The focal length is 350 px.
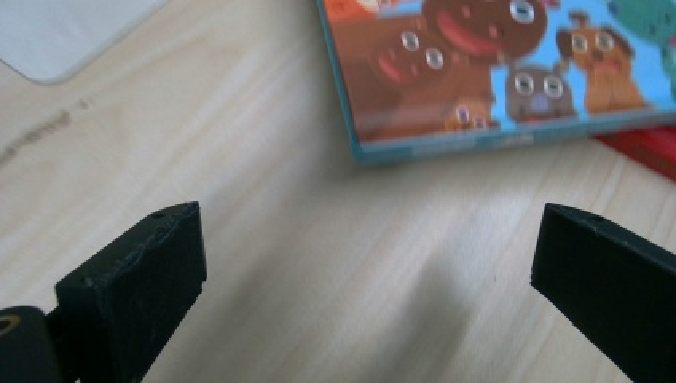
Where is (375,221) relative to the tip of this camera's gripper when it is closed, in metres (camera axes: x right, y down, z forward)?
(0.004, 0.003, 0.013)

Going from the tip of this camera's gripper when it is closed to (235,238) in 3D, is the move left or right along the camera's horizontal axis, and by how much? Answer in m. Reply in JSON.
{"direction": "left", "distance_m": 0.045}

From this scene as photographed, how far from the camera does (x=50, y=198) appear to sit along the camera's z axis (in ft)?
0.385

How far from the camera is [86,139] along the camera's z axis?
0.126m

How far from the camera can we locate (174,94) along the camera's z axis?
0.449 feet

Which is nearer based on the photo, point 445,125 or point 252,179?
point 445,125

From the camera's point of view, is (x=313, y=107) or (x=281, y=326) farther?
(x=313, y=107)

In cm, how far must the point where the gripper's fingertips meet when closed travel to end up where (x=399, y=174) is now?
2.9

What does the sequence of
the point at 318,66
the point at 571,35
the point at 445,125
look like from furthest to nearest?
the point at 318,66
the point at 571,35
the point at 445,125

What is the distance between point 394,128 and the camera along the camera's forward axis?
9.9 cm

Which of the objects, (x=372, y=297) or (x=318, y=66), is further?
(x=318, y=66)

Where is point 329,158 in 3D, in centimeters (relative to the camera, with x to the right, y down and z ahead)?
(-0.3, -1.3, 13.4)

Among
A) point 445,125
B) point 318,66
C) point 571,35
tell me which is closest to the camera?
point 445,125

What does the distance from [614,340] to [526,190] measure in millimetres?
77

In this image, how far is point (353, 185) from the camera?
13.1cm

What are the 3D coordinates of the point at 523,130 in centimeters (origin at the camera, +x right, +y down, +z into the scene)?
(5.6, -1.9, 10.4)

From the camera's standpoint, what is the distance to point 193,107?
0.136 m

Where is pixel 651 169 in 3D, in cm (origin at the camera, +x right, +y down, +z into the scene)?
(13.4, -0.9, 14.6)

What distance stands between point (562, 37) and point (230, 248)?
13.7 cm

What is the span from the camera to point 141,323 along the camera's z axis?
0.062 meters

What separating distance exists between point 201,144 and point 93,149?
0.038 metres

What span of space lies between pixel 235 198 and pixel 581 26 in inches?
5.49

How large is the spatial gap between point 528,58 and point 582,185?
62mm

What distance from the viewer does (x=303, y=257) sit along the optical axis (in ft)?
0.391

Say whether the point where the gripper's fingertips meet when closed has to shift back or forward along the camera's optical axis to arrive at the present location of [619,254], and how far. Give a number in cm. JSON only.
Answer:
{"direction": "back", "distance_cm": 4.7}

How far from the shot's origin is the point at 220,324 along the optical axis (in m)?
0.109

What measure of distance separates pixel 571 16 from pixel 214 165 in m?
0.142
